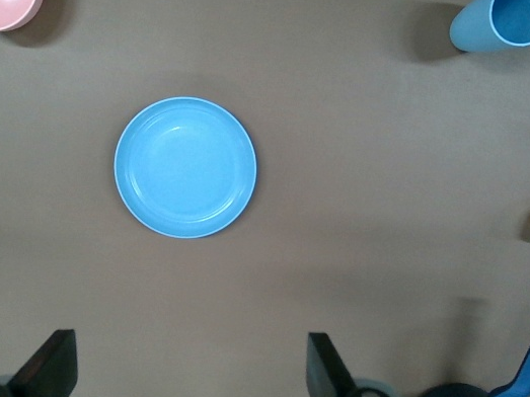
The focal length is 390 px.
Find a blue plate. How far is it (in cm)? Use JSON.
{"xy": [185, 166], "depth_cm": 56.4}
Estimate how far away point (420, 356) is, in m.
0.621
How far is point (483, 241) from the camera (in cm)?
58.3
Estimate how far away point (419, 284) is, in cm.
59.7
